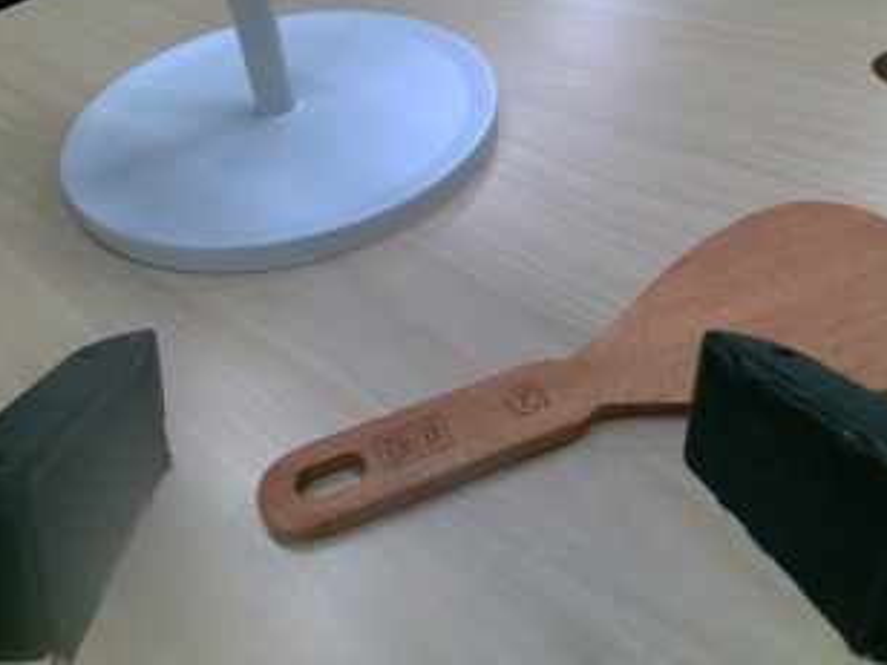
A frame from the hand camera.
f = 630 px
the handle at <433, 444> span across: 0.023 m
farther one between the handle at <433, 444> and the wooden spatula: the wooden spatula
longest extent of the handle at <433, 444>: 0.093 m
